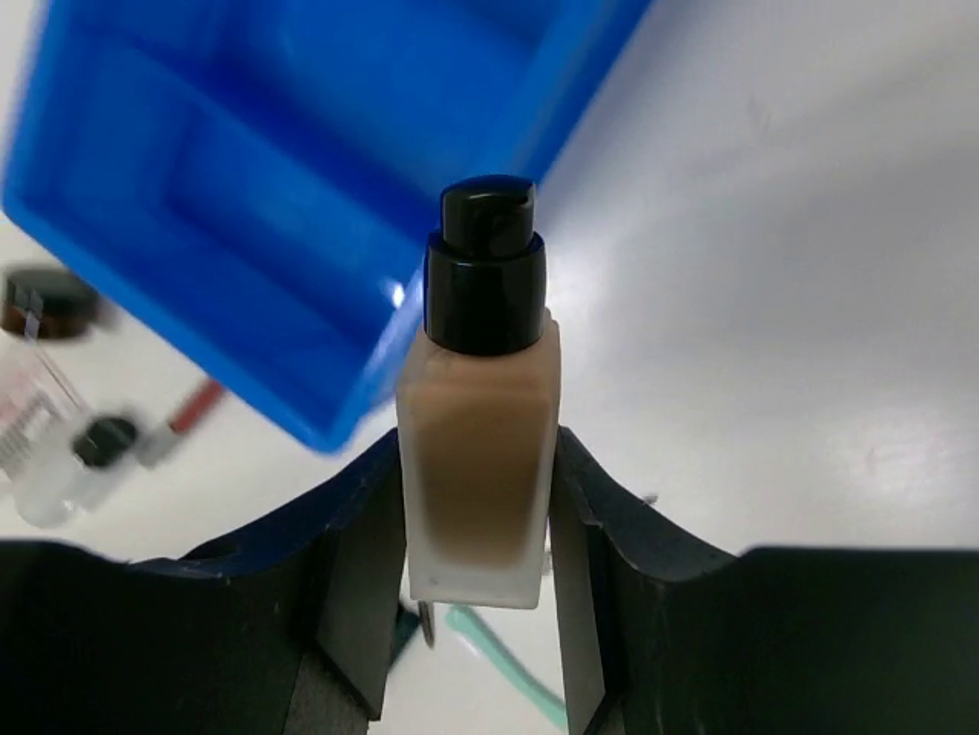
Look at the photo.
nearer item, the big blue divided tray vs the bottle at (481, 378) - the bottle
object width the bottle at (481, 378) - 2.9 cm
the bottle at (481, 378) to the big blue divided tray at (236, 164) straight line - 27.7 cm
